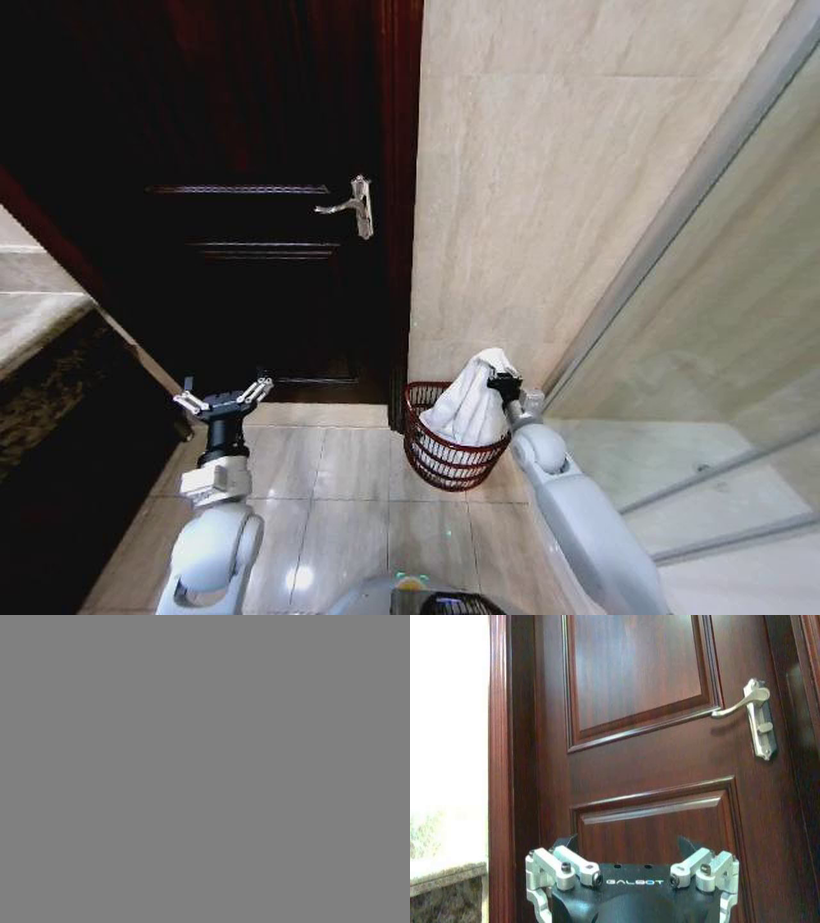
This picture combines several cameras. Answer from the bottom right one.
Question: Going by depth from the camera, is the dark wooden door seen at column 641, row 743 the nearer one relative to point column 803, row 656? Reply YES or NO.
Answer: NO

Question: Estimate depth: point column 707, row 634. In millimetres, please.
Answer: 558 millimetres

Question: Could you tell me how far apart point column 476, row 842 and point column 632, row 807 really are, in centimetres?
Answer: 46.9 centimetres

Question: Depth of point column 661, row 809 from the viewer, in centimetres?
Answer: 55.8 centimetres

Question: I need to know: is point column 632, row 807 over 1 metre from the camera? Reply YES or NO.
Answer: NO

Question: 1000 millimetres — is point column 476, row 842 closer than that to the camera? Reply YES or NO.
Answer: YES

